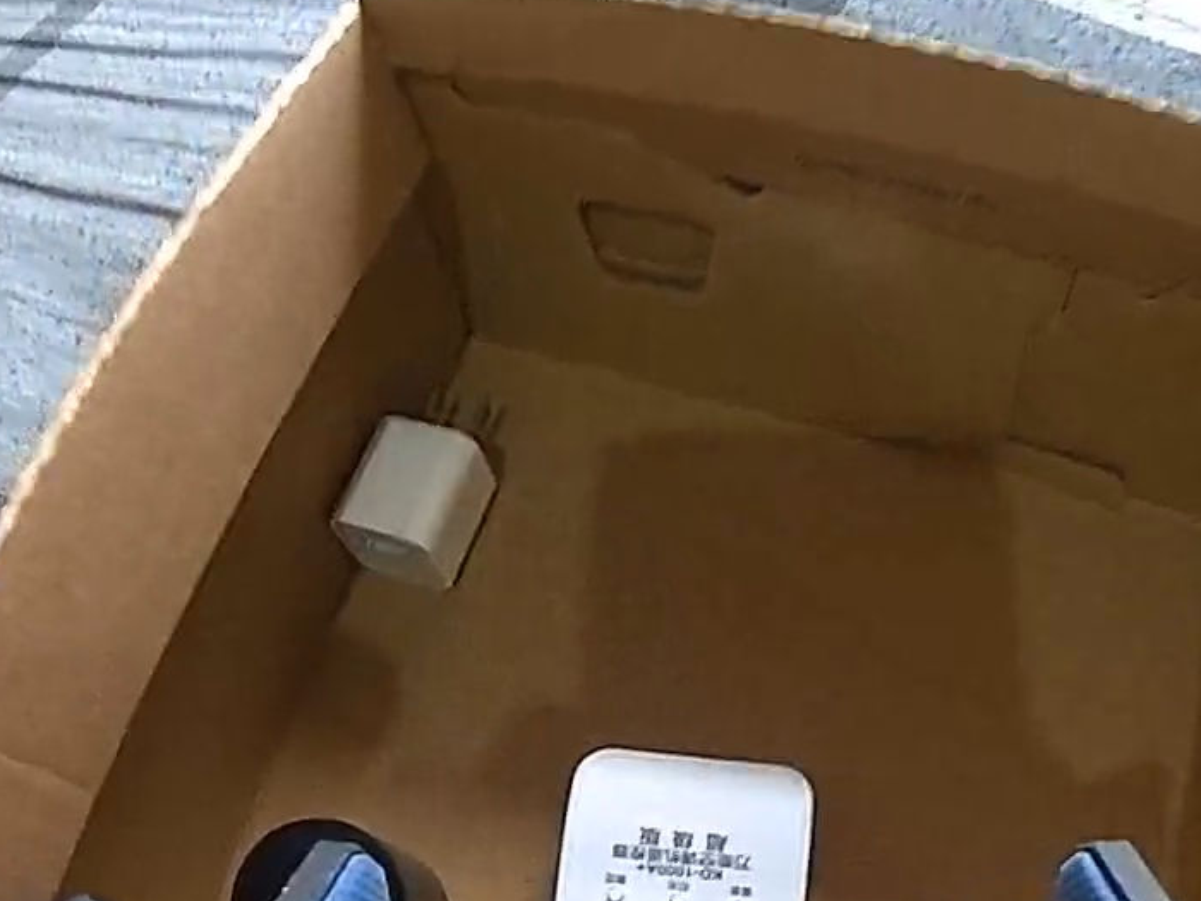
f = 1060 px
[request] Sweeping your eyes across from the left edge, would the white power adapter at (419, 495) be seen before or after the midpoint?
[A] before
[B] after
[reply] A
[request] Moving the white power adapter away from the photo's centre by pushing: which side is the pusher on, left or right?
[A] left
[B] right
[reply] B
